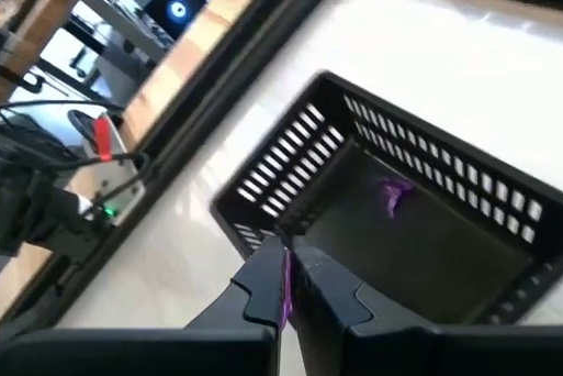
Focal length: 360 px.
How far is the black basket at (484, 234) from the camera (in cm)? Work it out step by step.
True size ≈ 15.5 cm
Edge pixels: (258, 149), (541, 295)
Apparent size = sqrt((541 - 258)^2 + (295 - 149)^2) = 318 px
Depth = focal length * true size / apparent size = 360 * 15.5 / 318 = 17.5 cm
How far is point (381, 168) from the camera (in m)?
0.23
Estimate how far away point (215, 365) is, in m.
0.04
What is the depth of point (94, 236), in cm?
35.3
